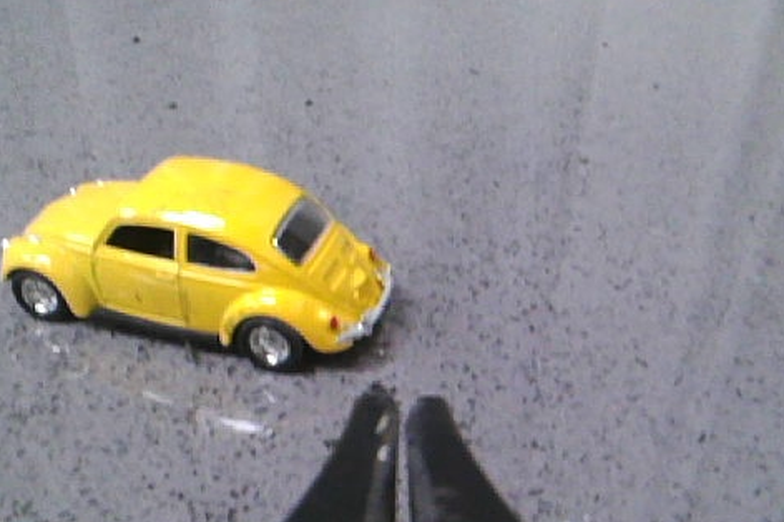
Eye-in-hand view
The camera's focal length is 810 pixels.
How wide do my fingers need to spread to hold the yellow beetle? Answer in millimeters. Number only. Answer: 48
